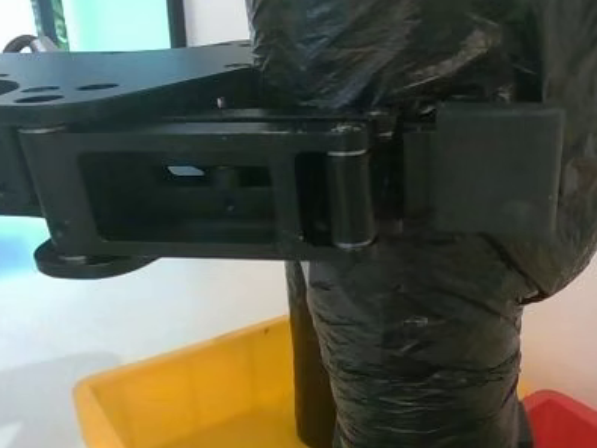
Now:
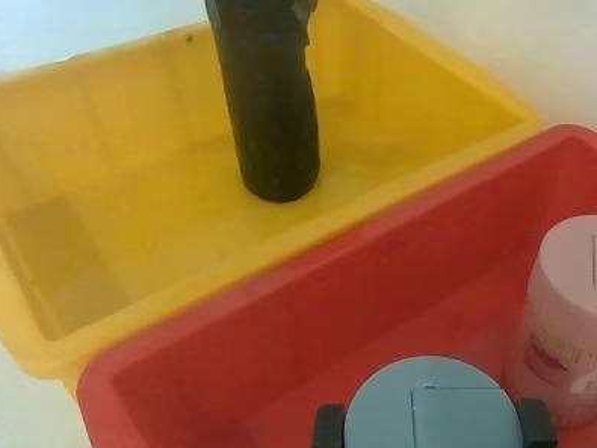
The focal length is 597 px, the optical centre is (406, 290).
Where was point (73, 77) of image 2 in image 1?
[184, 361]
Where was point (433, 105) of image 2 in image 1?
hidden
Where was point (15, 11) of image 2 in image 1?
[116, 302]
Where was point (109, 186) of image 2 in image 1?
[192, 440]
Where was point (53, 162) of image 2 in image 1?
[156, 422]
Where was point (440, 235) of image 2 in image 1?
out of view
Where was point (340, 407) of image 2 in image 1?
out of view
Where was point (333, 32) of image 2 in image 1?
hidden
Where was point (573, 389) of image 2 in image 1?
out of view
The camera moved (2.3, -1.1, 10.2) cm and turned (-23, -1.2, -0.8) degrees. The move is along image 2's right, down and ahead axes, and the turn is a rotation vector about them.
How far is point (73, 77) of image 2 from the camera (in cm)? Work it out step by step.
Same point in image 1: (184, 361)
Lens distortion: small
With the camera's turn undone = (184, 361) rotated by (23, 1.2, 0.8) degrees = (191, 114)
Disparity in x = 191 - 73 = 118 px
Pixels from centre = 191 - 406 = -215 px
Depth = (focal length × move right - pixels from centre × move ahead) / disparity = (597 × 2.3 - (-215) × 10.2) / 118 = (1373.1 - (-2193)) / 118 = 3566.1 / 118 = 30.2 cm
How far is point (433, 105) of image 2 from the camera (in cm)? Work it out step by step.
Same point in image 1: hidden, so can't triangulate
Estimated depth ≈ 32.9 cm
